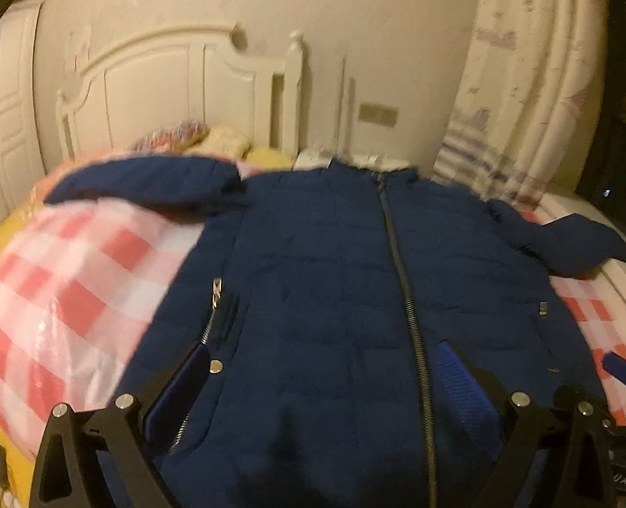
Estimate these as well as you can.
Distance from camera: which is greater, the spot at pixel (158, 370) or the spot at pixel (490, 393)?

the spot at pixel (158, 370)

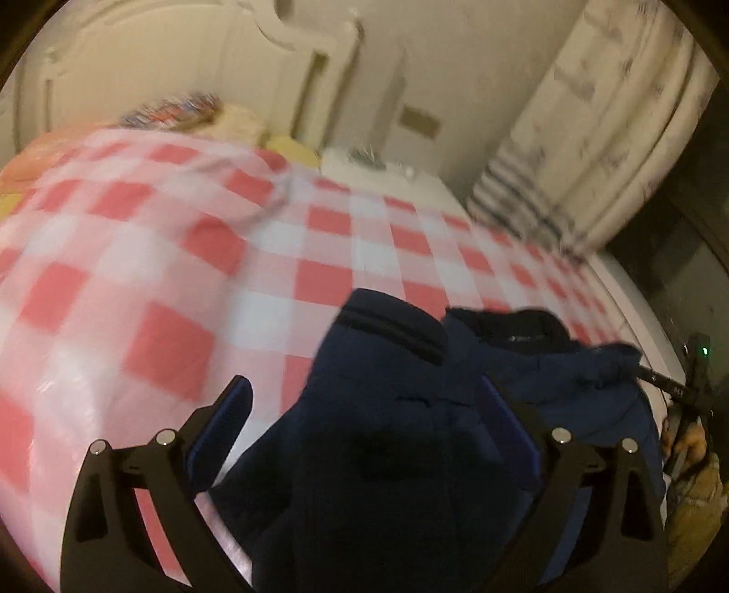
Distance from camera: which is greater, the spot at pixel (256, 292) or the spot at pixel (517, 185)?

the spot at pixel (517, 185)

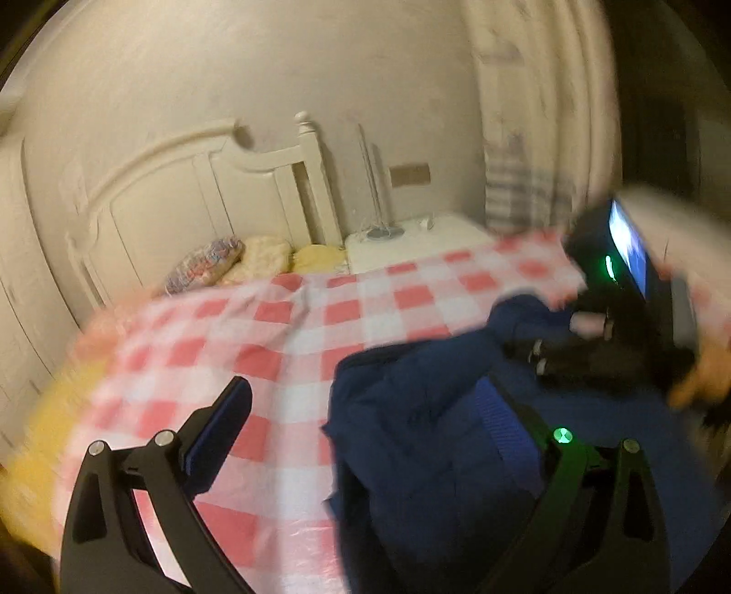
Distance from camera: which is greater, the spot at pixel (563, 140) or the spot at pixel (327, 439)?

the spot at pixel (563, 140)

